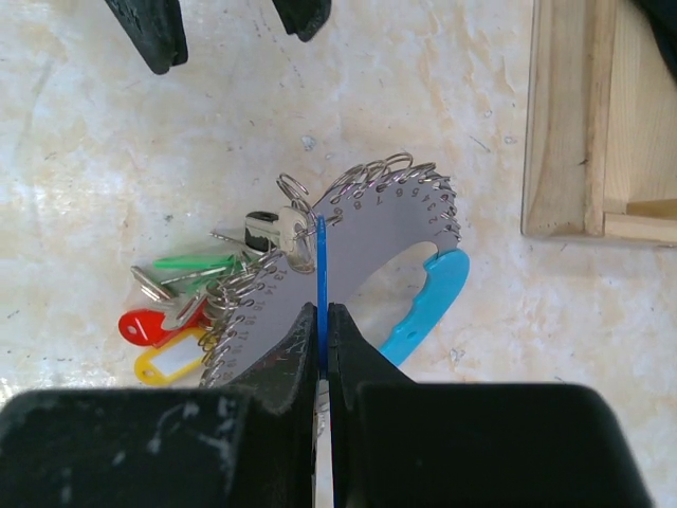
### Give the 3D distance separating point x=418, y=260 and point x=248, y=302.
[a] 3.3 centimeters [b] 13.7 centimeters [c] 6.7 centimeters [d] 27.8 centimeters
[b]

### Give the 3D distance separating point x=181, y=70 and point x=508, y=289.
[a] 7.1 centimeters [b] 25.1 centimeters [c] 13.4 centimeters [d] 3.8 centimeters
[b]

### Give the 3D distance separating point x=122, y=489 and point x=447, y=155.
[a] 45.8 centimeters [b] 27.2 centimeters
[b]

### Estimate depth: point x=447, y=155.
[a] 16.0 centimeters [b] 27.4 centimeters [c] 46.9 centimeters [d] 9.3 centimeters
[b]

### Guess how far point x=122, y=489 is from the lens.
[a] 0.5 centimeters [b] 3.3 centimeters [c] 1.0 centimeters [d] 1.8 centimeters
[b]

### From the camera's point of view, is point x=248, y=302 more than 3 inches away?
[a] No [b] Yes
[b]

